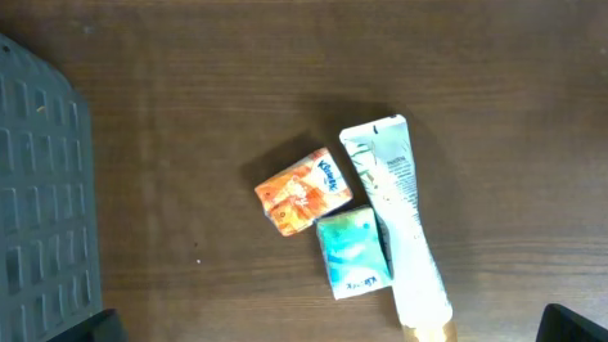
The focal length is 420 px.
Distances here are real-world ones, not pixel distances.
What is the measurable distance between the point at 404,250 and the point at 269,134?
16.4 cm

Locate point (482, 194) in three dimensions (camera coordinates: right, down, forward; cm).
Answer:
(17.3, 2.3, 39.1)

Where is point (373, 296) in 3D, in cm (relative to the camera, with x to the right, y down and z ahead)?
(6.7, 12.1, 39.4)

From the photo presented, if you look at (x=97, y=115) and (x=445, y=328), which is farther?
(x=97, y=115)

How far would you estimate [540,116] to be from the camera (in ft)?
1.275

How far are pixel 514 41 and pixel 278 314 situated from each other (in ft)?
1.139

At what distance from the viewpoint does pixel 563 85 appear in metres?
0.388

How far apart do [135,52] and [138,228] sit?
0.165m

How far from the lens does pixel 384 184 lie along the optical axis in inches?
13.49

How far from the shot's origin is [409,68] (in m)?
0.395

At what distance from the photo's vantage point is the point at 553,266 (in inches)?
15.24

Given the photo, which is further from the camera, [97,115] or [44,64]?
[97,115]

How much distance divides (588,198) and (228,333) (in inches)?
14.70

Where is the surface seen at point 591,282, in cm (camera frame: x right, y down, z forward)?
(28.4, 11.0, 38.5)

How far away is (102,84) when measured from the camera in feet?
1.334

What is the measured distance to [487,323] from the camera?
1.277 ft

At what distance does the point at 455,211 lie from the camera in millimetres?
391

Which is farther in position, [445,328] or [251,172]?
[251,172]

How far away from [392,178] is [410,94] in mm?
98

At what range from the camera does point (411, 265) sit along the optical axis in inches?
13.59

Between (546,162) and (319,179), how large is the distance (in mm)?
223
